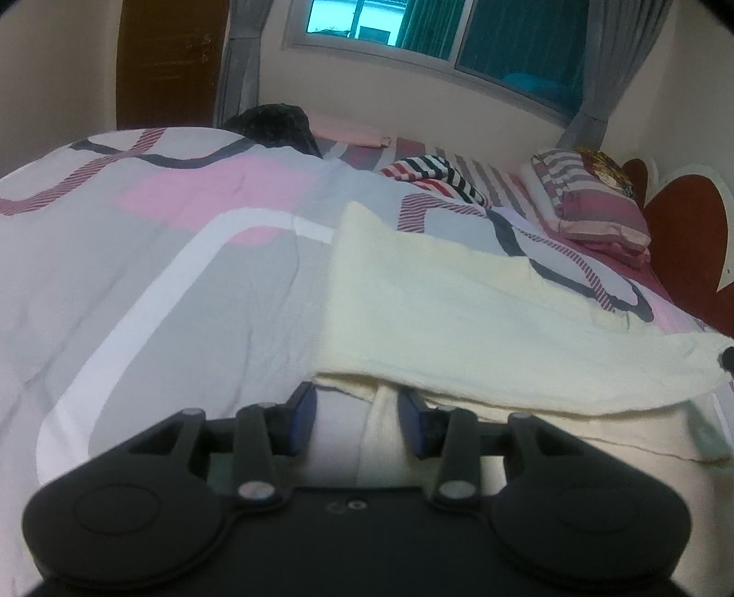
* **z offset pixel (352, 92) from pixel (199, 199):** 126.2 centimeters
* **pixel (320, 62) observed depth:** 142.0 centimeters
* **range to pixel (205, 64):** 137.2 centimeters
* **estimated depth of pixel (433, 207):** 35.1 centimeters
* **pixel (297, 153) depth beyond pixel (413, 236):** 10.5 centimeters
